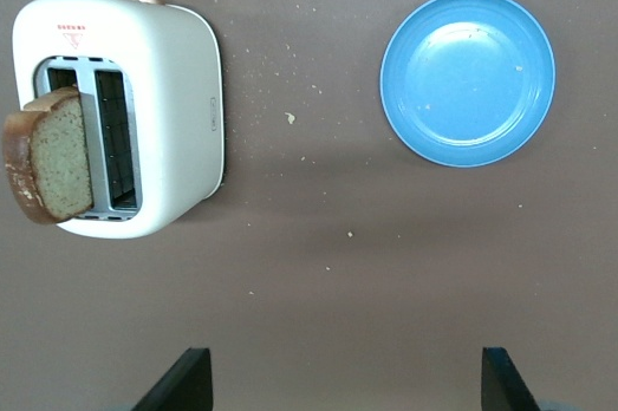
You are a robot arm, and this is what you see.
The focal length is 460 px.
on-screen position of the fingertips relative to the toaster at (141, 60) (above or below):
below
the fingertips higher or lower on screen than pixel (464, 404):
higher
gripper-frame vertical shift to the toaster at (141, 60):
0.15 m up
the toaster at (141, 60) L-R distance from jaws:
0.19 m to the left
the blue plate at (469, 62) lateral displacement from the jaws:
0.12 m to the right
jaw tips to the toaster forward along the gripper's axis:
0.24 m
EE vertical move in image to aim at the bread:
up
